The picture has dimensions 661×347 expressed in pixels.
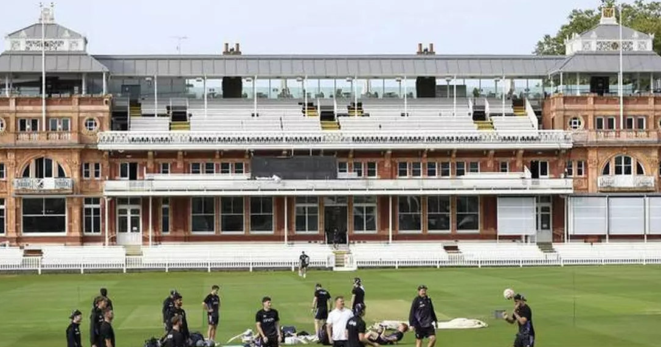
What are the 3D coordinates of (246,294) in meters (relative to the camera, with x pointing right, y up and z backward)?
(-3.50, -5.03, -54.58)

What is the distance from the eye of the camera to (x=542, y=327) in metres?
39.0

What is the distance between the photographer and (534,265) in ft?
244

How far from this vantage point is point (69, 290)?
58.1 meters

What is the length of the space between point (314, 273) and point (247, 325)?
2908cm

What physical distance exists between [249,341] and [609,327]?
36.3ft

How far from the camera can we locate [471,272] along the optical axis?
68732 millimetres

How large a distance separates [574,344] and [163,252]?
43375mm

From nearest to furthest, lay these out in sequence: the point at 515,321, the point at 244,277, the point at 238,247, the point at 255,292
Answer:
the point at 515,321 < the point at 255,292 < the point at 244,277 < the point at 238,247

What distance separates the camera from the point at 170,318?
3028 centimetres

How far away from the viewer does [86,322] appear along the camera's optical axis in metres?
42.8

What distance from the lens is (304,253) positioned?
68.7 meters

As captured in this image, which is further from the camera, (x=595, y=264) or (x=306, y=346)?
(x=595, y=264)

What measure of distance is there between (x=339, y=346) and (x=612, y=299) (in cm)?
2327

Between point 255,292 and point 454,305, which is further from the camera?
point 255,292

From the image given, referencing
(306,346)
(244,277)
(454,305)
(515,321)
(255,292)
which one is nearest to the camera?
(515,321)

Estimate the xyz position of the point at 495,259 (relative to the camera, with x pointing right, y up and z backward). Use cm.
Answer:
(940, -486, -7442)

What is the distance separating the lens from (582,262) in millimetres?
74602

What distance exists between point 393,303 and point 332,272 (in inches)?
890

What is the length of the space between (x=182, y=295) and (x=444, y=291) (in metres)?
10.9

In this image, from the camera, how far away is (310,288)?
58.1 m

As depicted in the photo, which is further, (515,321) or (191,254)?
(191,254)

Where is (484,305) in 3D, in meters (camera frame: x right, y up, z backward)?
(5.51, -4.74, -46.92)
